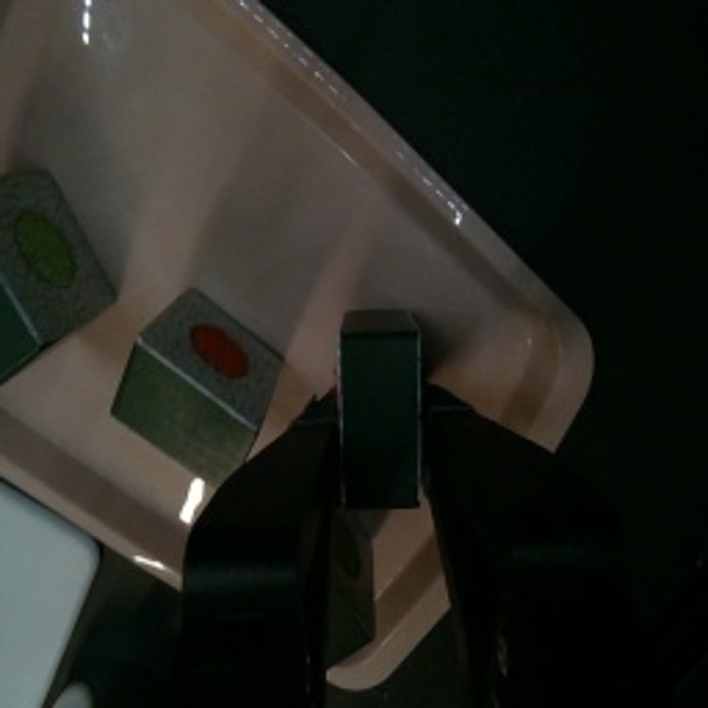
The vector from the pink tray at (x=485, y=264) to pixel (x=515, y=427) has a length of two inches.
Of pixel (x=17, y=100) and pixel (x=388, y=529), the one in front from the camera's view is pixel (x=17, y=100).
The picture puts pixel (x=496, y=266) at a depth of five inches.
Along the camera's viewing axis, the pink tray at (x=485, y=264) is five inches out.
